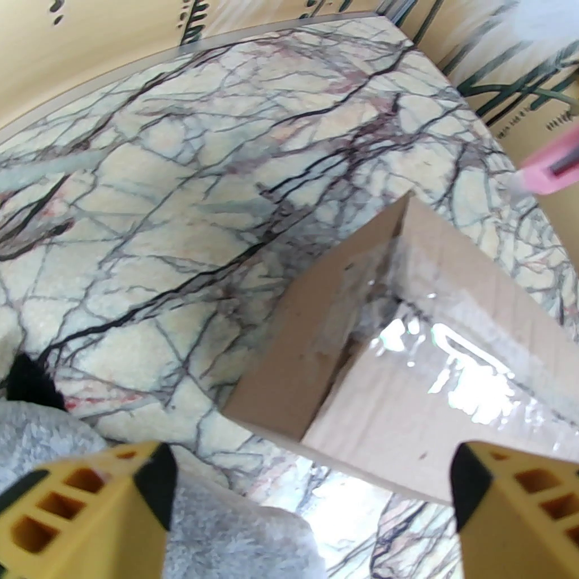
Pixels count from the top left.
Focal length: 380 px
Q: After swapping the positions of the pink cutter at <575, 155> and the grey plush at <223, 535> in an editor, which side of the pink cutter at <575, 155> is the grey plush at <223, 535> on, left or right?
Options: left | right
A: right
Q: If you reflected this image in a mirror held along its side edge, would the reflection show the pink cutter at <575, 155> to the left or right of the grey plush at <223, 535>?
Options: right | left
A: left
